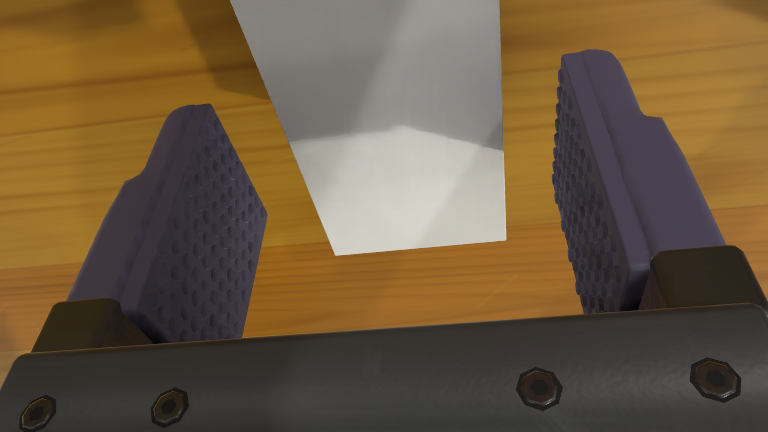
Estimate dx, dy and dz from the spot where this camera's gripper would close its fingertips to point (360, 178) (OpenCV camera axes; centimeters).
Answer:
(-0.8, 0.6, 2.0)

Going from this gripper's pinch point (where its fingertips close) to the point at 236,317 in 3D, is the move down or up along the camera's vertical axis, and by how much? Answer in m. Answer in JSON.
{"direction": "down", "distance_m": 0.039}

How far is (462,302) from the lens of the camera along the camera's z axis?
1.054 feet

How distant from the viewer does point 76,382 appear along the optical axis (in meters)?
0.072

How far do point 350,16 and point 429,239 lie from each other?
0.075 metres

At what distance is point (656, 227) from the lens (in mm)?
79

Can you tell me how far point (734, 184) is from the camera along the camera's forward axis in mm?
244

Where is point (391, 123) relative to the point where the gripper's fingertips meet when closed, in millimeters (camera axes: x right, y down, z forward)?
(0, -6, 5)

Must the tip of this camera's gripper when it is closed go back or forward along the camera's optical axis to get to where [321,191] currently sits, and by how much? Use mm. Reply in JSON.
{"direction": "forward", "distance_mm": 24}

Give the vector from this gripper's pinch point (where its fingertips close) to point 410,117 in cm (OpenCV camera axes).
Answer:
(0.4, -0.7, 0.4)

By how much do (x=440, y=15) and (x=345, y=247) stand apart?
3.20 inches

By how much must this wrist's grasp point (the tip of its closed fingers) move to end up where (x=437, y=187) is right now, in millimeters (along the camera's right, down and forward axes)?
(12, 9, 22)

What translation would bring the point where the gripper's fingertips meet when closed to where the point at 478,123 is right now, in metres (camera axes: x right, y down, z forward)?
(0.021, -0.006, 0.004)

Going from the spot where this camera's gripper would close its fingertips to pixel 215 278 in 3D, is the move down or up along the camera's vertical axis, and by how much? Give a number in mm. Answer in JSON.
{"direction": "down", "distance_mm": 29}

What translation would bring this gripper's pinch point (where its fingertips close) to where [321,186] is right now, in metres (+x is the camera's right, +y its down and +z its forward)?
(-0.019, 0.008, 0.022)

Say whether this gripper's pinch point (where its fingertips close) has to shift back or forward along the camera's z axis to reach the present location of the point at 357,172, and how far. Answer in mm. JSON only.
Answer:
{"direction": "forward", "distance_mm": 18}

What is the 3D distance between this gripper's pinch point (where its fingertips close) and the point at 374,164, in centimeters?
1.7

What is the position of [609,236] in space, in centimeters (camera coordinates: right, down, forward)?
(3.4, 0.3, 8.4)

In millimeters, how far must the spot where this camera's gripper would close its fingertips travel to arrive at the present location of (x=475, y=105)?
21

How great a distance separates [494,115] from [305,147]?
0.047 meters
